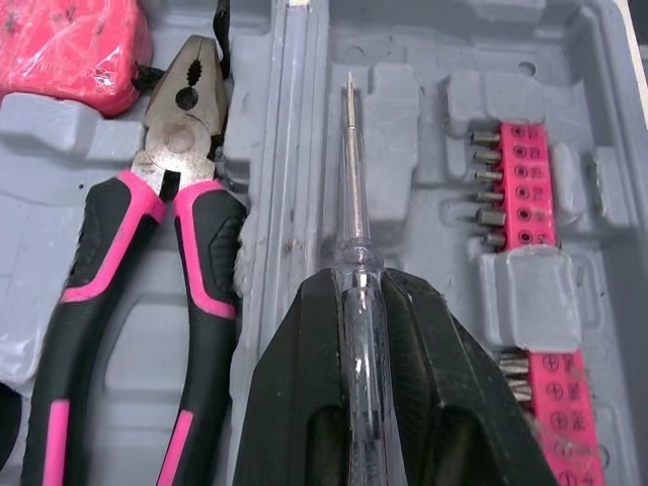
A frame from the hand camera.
depth reading for the spot at (191, 246) (meters): 0.116
Distance (the spot at (253, 386), the spot at (579, 85)) (meters): 0.162
the spot at (517, 126) / the spot at (258, 278) distance (meters): 0.100
